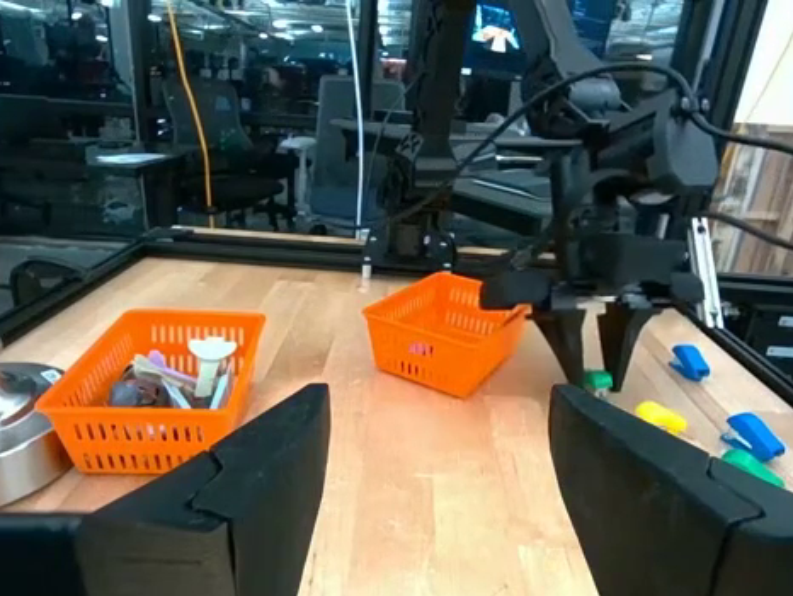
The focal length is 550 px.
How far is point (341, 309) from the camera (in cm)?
64.5
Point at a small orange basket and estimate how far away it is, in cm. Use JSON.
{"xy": [121, 440], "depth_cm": 33.2}
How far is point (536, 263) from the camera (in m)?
0.801
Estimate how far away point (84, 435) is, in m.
0.329
